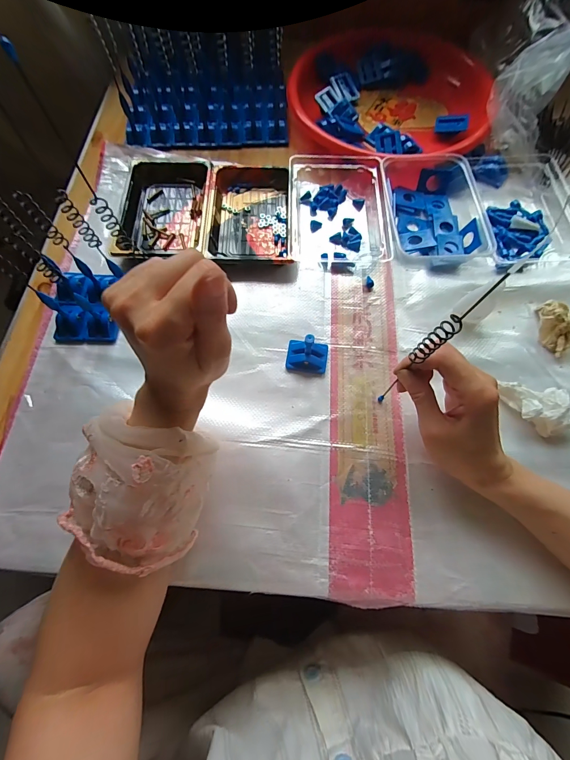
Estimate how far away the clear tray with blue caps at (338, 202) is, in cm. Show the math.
Edge pixels: (341, 157), (341, 272)
True size ≈ 14.8 cm
Size in the image = 272 − 157 = 115 px
Focal length ≈ 320 px
Depth = focal length × true size / size in the image = 320 × 14.8 / 115 = 41.2 cm
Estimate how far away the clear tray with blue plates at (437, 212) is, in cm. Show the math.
Edge pixels: (437, 158), (437, 268)
True size ≈ 14.0 cm
Size in the image = 268 − 158 = 110 px
Depth = focal length × true size / size in the image = 320 × 14.0 / 110 = 40.7 cm
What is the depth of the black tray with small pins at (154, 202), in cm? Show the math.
Edge pixels: (112, 254), (208, 164)
True size ≈ 17.3 cm
Size in the image = √((208 − 112)² + (254 − 164)²) = 132 px
Depth = focal length × true size / size in the image = 320 × 17.3 / 132 = 41.9 cm
